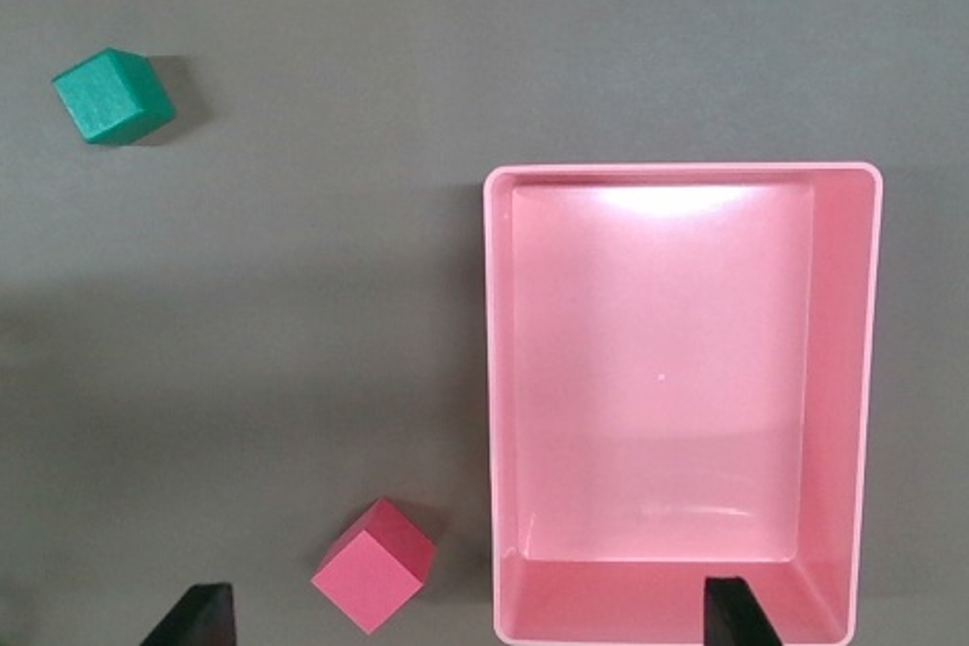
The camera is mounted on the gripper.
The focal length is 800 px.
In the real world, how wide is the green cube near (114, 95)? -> 64 mm
